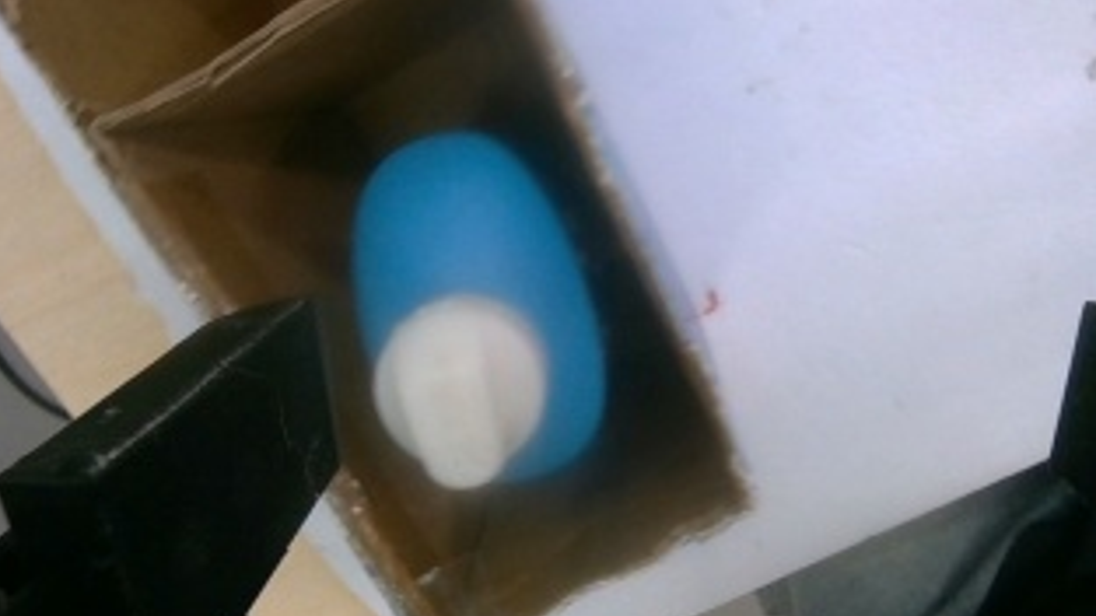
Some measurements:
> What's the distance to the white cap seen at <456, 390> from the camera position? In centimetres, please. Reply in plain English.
The z-distance from the camera to the white cap seen at <456, 390> is 13.8 cm.
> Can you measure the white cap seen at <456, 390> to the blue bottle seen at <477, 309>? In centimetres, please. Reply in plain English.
The distance from the white cap seen at <456, 390> to the blue bottle seen at <477, 309> is 1.8 cm.
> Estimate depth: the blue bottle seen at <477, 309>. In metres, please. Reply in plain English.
The camera is separated from the blue bottle seen at <477, 309> by 0.149 m.
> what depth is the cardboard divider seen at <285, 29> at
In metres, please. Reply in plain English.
Measured from the camera, the cardboard divider seen at <285, 29> is 0.158 m away.
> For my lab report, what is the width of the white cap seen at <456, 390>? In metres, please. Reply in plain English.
A grasp on the white cap seen at <456, 390> requires a jaw opening of about 0.032 m.
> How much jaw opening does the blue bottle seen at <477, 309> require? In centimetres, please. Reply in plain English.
Edge to edge, the blue bottle seen at <477, 309> spans 5.1 cm.
